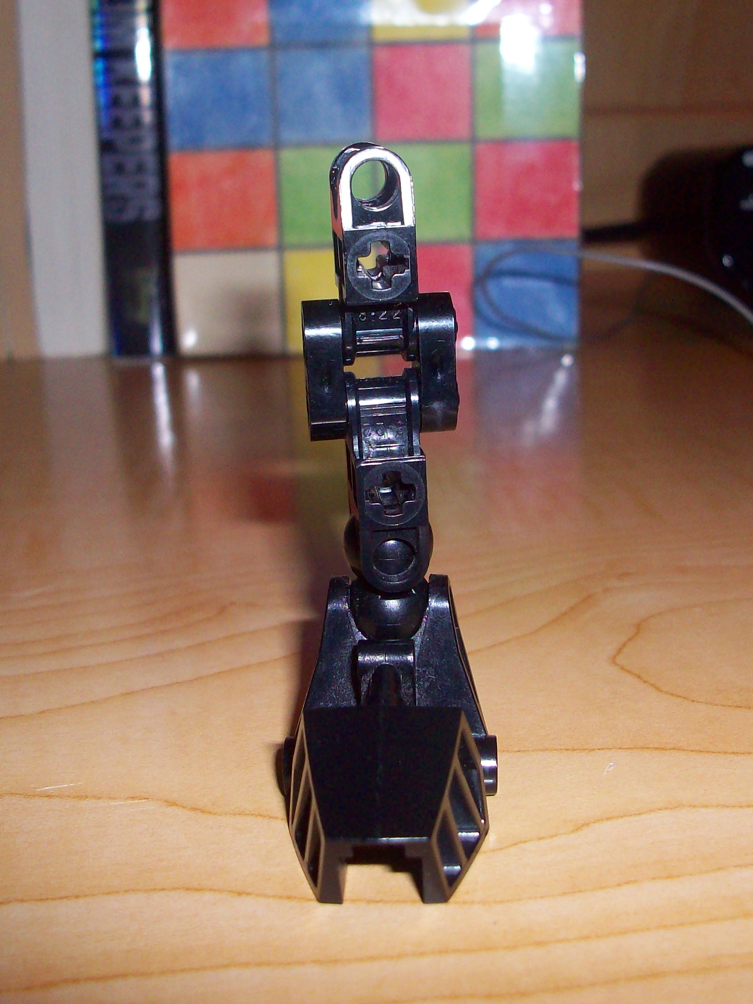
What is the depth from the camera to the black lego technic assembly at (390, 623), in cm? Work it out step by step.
Opposite edges: (342, 152), (337, 904)
Physical size across the line of sight ≈ 8.5 cm
Size in the image = √((342 − 337)² + (904 − 152)²) = 752 px
Focal length ≈ 1310 px
Depth = focal length × physical size ÷ size in the image = 1310 × 8.5 ÷ 752 = 14.8 cm
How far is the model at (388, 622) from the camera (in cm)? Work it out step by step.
Opposite edges: (337, 154), (337, 904)
Physical size across the line of sight ≈ 8.5 cm
Size in the image = 904 − 154 = 750 px
Depth = focal length × physical size ÷ size in the image = 1310 × 8.5 ÷ 750 = 14.8 cm
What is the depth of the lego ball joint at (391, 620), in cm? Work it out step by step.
Opposite edges: (391, 151), (391, 855)
Physical size across the line of sight ≈ 8.0 cm
Size in the image = 855 − 151 = 704 px
Depth = focal length × physical size ÷ size in the image = 1310 × 8.0 ÷ 704 = 14.9 cm
